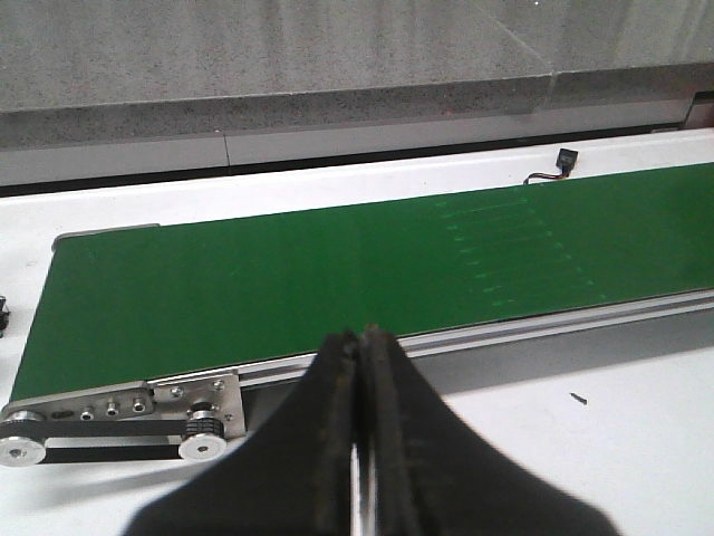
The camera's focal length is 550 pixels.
Q: Depth of the spot at (681, 76) from the viewer? Answer in m. Just the number.
A: 0.66
Q: Are the camera and the spot at (379, 131) separated by more than 0.39 m? Write 1 for yes and 0 for no.
A: 1
Q: What is the depth value of the spot at (17, 384)? Answer in m. Just the number.
A: 0.32
Q: I'm trying to figure out how much farther back the spot at (19, 73) is than the spot at (115, 353). Any idea? Answer in m. Just the number.
A: 0.25
Q: Identify whichever of the spot at (258, 84) and the spot at (116, 487) lies farther from the camera.
A: spot at (258, 84)
Q: How far is it from the spot at (17, 384) over to the spot at (681, 76)? Answer in m. Just the number.
A: 0.74
